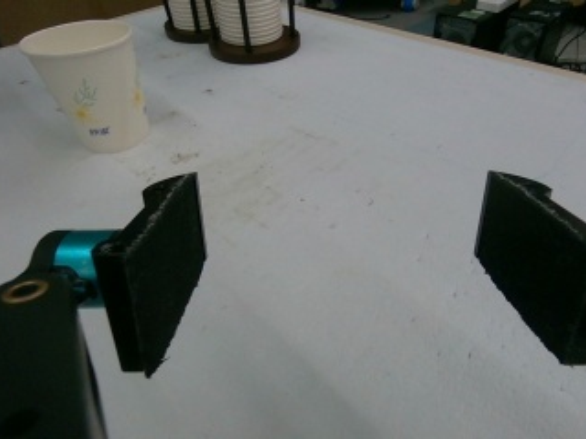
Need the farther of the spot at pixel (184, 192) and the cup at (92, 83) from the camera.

cup at (92, 83)

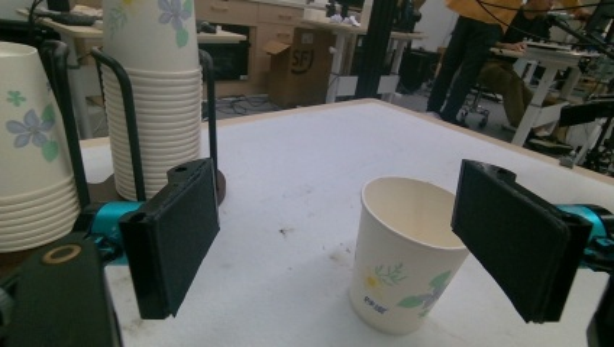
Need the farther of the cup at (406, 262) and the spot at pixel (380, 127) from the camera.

spot at pixel (380, 127)

